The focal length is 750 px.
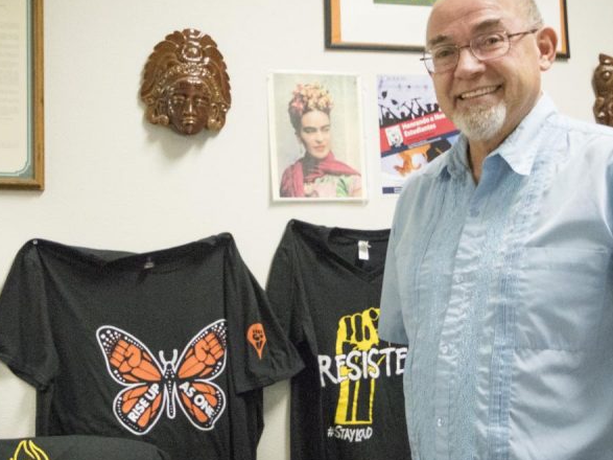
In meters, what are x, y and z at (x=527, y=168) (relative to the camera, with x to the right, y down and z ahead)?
(0.34, -0.09, 1.19)

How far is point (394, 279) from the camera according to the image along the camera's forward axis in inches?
60.7

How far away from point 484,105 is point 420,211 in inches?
9.4

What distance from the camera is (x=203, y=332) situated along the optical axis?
2.06m

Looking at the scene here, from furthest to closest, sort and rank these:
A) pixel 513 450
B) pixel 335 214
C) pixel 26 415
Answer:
pixel 335 214, pixel 26 415, pixel 513 450

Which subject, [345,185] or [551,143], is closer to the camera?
[551,143]

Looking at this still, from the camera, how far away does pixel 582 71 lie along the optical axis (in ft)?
8.41

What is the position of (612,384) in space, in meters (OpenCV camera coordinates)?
(0.44, 0.22, 1.12)

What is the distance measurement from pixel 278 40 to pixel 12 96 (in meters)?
0.78

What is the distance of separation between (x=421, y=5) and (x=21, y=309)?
1502mm

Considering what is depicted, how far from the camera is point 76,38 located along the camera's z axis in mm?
2077

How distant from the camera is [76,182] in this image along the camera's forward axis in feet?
6.74

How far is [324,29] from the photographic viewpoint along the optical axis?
231 centimetres

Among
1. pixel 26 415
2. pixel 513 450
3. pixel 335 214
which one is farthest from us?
pixel 335 214

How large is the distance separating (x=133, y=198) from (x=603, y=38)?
1.64m

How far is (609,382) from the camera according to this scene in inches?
44.1

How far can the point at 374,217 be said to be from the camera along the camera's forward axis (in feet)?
7.66

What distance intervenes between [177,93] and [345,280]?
0.73 metres

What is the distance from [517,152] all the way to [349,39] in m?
1.23

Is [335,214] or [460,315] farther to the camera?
[335,214]

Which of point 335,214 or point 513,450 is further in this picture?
point 335,214

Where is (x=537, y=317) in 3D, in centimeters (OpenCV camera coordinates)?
(33, 13, 112)

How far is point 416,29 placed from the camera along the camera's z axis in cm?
239
